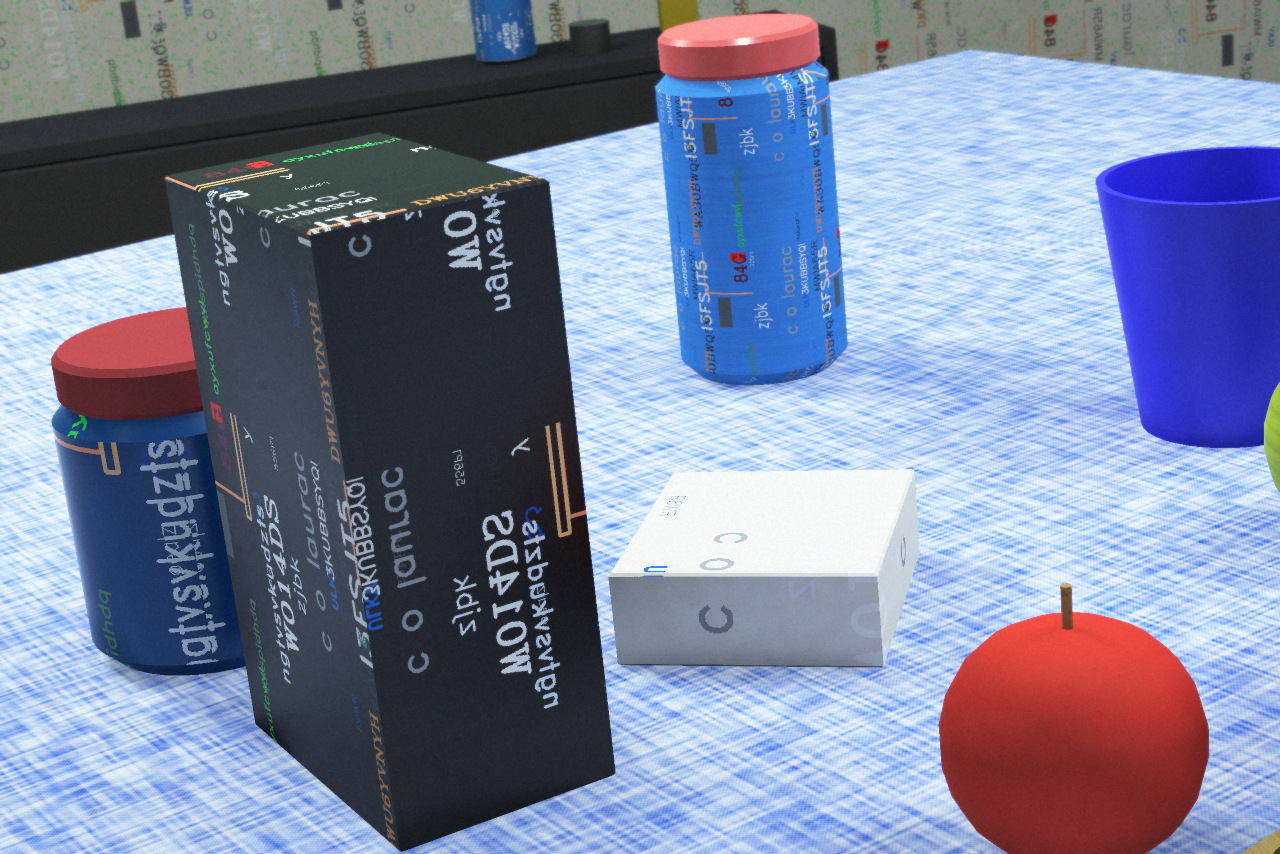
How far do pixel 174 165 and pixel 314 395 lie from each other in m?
1.377

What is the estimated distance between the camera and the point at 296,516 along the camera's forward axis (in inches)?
22.12

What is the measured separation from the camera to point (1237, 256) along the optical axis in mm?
735

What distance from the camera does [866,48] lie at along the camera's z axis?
13.177 feet

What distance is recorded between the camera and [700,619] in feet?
2.091

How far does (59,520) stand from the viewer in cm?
81.3

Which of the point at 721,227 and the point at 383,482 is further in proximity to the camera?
the point at 721,227

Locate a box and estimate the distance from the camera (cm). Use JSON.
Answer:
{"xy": [768, 570], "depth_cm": 63.0}

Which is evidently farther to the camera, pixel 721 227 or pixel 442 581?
pixel 721 227

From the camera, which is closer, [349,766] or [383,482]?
[383,482]

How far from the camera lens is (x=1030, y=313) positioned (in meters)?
0.938

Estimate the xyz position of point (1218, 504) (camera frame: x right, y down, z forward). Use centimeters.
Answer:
(18.1, 2.4, 72.0)

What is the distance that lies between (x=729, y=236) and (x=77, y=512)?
29.2cm

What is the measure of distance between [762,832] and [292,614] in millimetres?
131

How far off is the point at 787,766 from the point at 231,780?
0.479 feet

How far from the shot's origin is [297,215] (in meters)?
0.525

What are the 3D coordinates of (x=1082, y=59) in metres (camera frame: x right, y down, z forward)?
(0.795, -0.660, 4.146)

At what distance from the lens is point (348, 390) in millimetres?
522
